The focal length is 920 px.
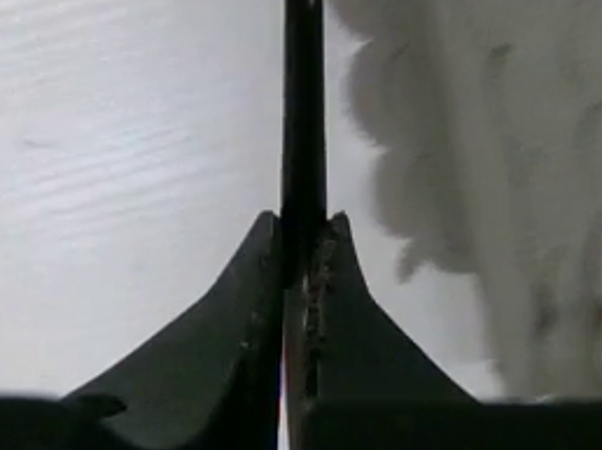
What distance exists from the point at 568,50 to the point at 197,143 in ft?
0.380

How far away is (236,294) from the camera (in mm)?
108

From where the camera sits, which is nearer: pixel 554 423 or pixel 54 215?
pixel 554 423

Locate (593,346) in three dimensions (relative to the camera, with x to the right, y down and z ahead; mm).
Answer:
(99, 41, 311)

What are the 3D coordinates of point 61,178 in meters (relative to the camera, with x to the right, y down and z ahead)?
(-0.074, -0.015, 0.287)

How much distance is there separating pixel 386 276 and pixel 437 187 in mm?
39

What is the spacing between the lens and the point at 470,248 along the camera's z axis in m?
0.304

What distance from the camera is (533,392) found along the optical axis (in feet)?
1.055

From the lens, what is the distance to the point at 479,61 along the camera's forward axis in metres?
0.258

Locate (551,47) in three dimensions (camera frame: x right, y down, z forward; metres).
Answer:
(0.074, -0.052, 0.262)

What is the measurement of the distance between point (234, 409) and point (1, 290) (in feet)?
0.812

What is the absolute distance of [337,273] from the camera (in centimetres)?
11.6

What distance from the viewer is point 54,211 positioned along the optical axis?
293mm

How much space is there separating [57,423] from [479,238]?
0.853ft

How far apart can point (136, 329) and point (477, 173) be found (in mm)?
129

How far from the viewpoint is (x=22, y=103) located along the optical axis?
27.3 centimetres

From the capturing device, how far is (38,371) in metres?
0.327

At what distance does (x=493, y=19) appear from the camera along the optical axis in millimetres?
253

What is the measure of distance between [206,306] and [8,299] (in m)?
0.222
